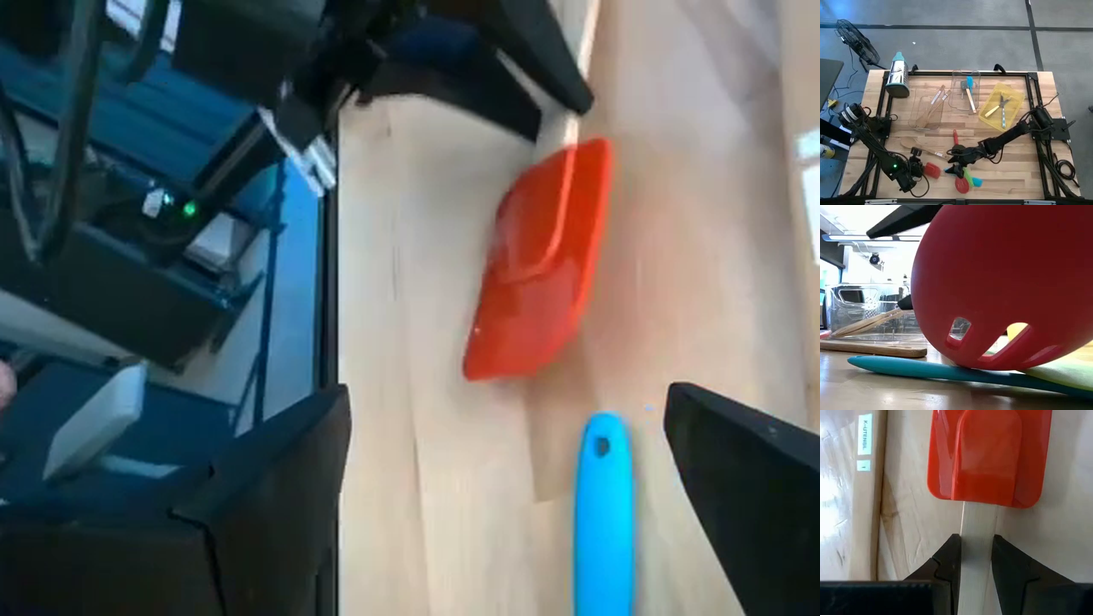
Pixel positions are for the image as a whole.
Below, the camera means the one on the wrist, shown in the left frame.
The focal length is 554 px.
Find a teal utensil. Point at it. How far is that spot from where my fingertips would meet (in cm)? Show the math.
Where the fingertips would meet: pixel (517, 402), depth ≈ 10.9 cm
Teal utensil: pixel (600, 514), depth ≈ 15.5 cm
Ahead = object depth - fingertip depth = 15.5 - 10.9 = 4.6 cm
Right of the fingertips ≈ 2.8 cm
Down from the fingertips ≈ 4.0 cm
Straight-line distance = √(ahead² + right² + down²) = √(4.6² + 2.8² + 4.0²) = 6.7 cm
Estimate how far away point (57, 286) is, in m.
2.38
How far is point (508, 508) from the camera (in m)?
0.19
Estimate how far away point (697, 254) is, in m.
0.17
